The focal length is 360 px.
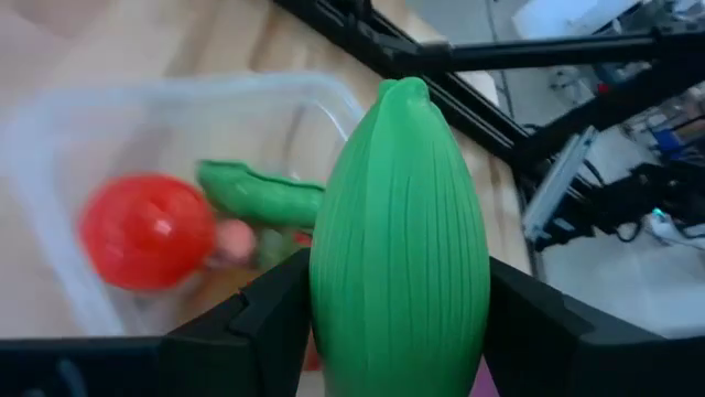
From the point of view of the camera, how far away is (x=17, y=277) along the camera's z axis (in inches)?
6.46

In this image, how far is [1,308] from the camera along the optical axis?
0.16 meters

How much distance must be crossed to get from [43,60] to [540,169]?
0.51 m

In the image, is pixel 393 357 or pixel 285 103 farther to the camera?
pixel 285 103

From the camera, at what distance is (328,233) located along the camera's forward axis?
0.08 metres

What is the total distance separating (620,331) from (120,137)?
258 millimetres

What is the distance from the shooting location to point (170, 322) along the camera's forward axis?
0.19 metres

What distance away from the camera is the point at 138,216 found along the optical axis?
6.45 inches

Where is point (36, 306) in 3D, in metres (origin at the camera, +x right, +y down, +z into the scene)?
(-0.148, 0.048, 0.164)

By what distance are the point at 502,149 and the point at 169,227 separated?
42.4cm

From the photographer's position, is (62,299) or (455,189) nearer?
(455,189)

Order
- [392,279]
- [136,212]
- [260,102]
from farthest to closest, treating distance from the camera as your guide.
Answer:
[260,102]
[136,212]
[392,279]

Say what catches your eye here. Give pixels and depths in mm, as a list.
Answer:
- red ball [145, 229]: 162 mm
- green pod [259, 193]: 216 mm

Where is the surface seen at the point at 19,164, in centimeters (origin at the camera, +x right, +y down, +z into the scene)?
(-17.5, -1.9, 18.3)

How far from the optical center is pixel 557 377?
0.207ft

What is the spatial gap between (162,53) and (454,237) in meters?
0.28

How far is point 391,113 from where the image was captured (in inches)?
3.12

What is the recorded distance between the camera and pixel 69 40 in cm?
22.8
